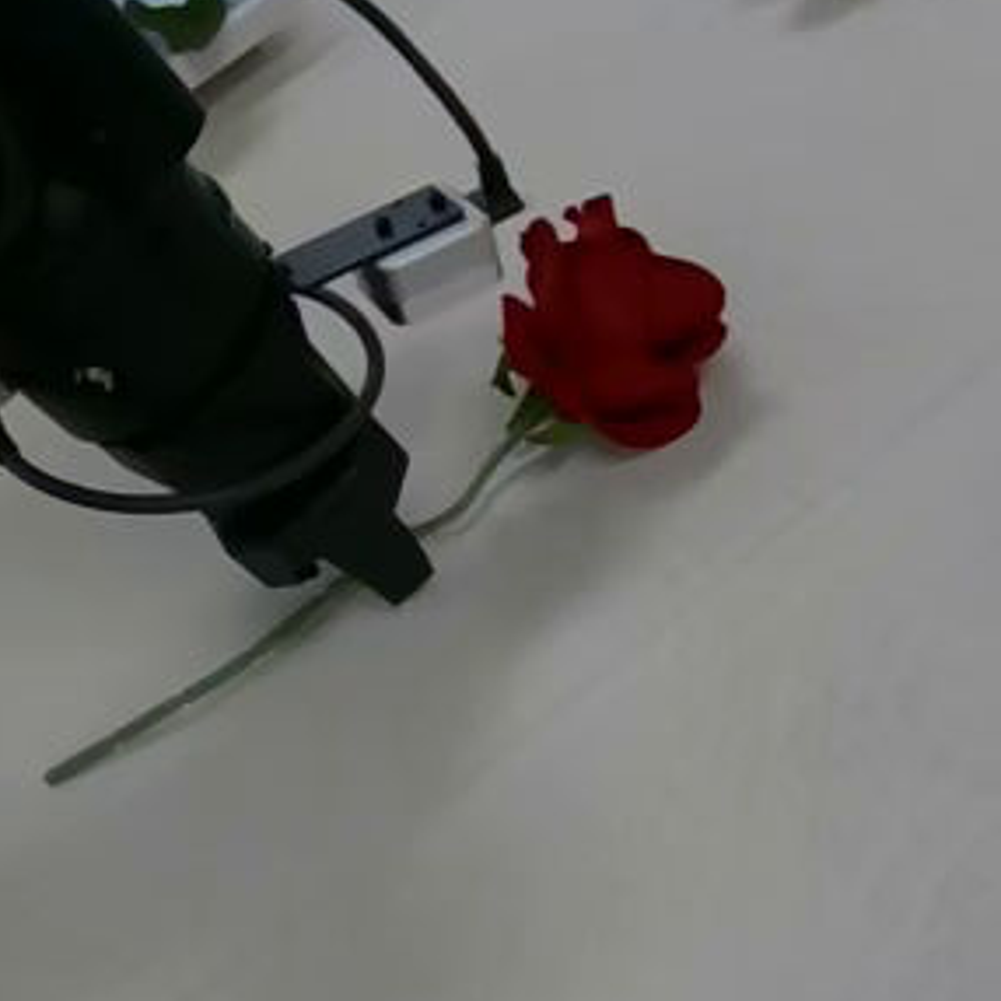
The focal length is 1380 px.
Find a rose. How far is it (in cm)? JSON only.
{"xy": [621, 337], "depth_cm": 47.9}
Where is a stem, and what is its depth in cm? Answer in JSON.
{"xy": [470, 495], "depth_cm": 52.6}
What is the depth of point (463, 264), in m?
0.443
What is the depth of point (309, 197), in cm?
68.5
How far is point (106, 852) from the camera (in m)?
0.503
